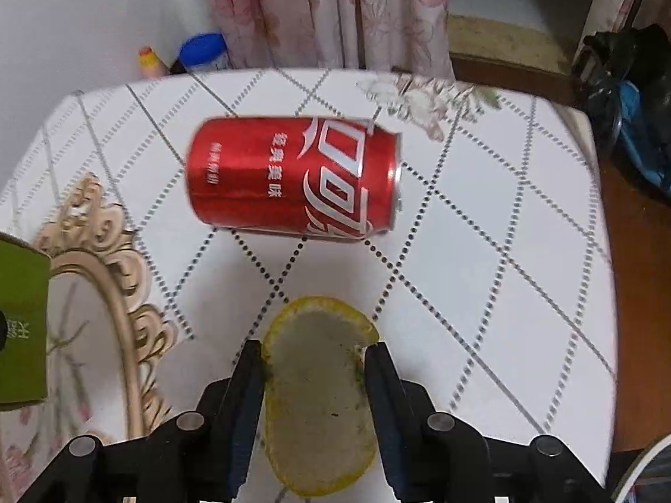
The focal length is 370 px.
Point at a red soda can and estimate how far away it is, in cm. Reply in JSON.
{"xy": [325, 177], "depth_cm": 16.5}
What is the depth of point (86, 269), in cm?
23.2
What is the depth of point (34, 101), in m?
0.52
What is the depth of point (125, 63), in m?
0.74
